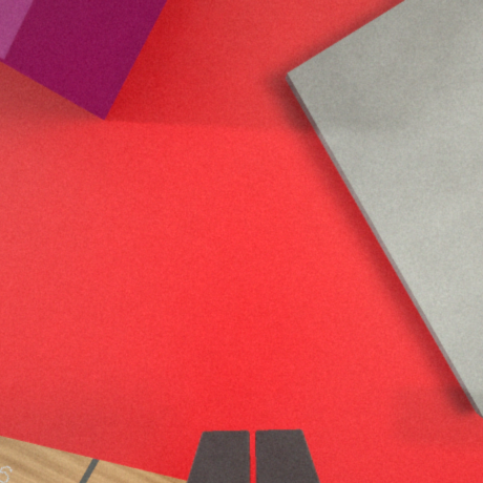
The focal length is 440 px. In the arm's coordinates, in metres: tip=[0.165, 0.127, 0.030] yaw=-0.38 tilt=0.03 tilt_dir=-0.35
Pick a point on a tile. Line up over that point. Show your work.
Tile: pixel (474, 175)
Where the gripper would land: (249, 403)
Offset right in the picture ≈ 0.056 m
Offset up in the picture ≈ 0.059 m
Picture right, in the arm's axes = (cos(yaw), sin(yaw)) = (cos(-0.38), sin(-0.38)) = (0.929, -0.371)
Picture up, in the arm's axes = (-sin(yaw), cos(yaw)) = (0.371, 0.929)
Move = offset right · picture right + offset up · picture up = 0.056 · (0.929, -0.371) + 0.059 · (0.371, 0.929) = (0.074, 0.034) m
New position = tip + move = (0.165, 0.127) + (0.074, 0.034) = (0.239, 0.161) m
Length of the move = √(0.074² + 0.034²) = 0.081 m
Lined up before moving (within 0.02 m)? 0.081 ≥ 0.02, so no
